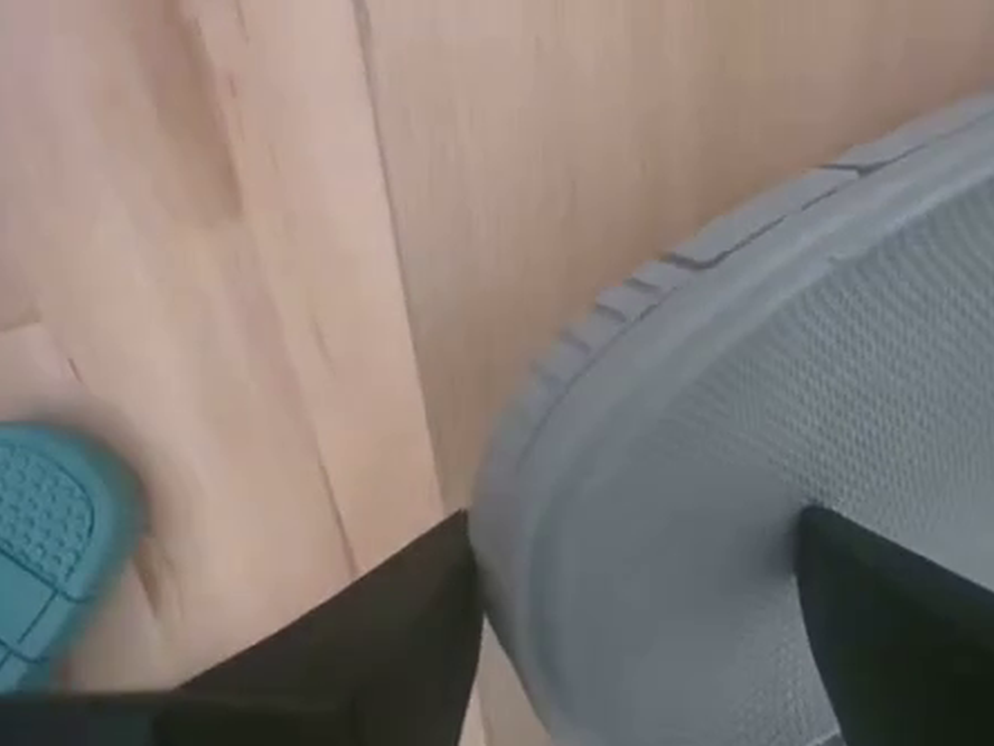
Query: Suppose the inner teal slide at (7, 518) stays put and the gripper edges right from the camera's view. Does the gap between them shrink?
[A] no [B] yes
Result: A
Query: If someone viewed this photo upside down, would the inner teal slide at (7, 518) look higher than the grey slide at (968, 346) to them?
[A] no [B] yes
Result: B
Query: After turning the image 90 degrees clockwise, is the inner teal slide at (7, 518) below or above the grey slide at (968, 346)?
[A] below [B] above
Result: B
